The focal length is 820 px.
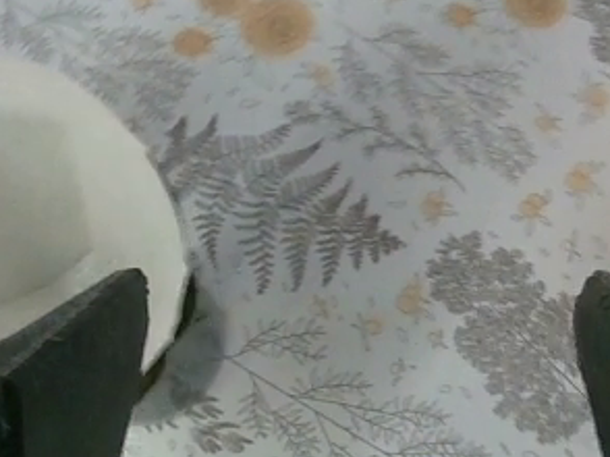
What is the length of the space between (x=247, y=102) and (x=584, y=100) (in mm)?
214

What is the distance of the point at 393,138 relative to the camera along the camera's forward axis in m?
0.499

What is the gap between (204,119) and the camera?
0.501 meters

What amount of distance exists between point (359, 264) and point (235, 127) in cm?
11.4

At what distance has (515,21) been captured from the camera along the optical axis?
1.710 ft

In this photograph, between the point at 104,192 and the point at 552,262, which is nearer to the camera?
the point at 104,192

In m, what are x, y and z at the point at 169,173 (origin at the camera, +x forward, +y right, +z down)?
(0.493, -0.080, -0.033)

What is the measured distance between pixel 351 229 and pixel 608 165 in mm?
167

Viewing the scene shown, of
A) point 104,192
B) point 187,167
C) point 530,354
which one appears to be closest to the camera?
point 104,192

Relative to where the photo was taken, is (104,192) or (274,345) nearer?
(104,192)

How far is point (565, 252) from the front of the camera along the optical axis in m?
0.480

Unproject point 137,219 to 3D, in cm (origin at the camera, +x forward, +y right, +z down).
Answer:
(27.0, -5.4, -0.3)

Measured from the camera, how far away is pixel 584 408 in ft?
1.494

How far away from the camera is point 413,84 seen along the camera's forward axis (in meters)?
0.509

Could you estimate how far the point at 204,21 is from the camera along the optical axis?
1.705 feet

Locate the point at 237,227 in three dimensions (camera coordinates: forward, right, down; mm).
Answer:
(484, -39, -1)

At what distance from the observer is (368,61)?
51.3cm

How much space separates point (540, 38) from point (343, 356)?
0.243 m

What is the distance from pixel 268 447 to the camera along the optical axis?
45.0 centimetres

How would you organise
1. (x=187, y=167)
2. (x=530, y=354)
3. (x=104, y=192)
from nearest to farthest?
(x=104, y=192) → (x=530, y=354) → (x=187, y=167)

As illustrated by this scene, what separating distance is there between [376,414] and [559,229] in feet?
0.512

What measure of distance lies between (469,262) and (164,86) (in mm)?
215

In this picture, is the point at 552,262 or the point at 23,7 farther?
the point at 23,7
